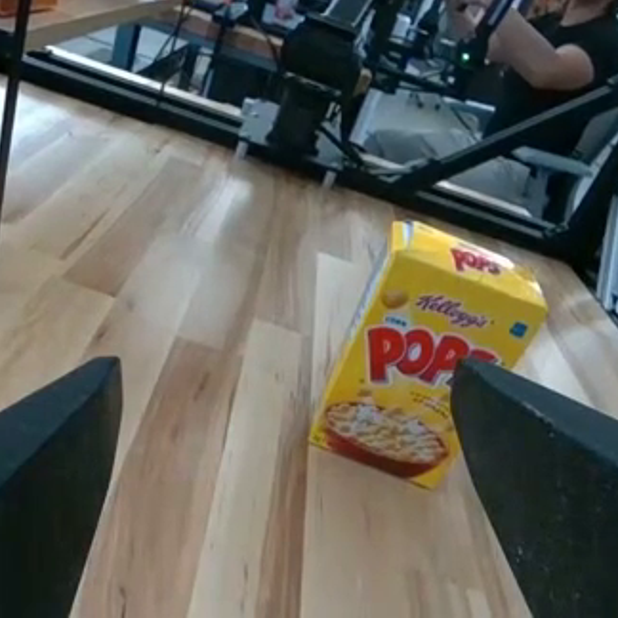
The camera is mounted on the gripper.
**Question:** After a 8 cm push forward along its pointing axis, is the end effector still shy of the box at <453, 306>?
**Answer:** Yes

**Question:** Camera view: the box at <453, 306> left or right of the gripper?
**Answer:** Right, judging by the image.

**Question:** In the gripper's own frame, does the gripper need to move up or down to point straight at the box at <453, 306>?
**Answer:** The gripper should go down.

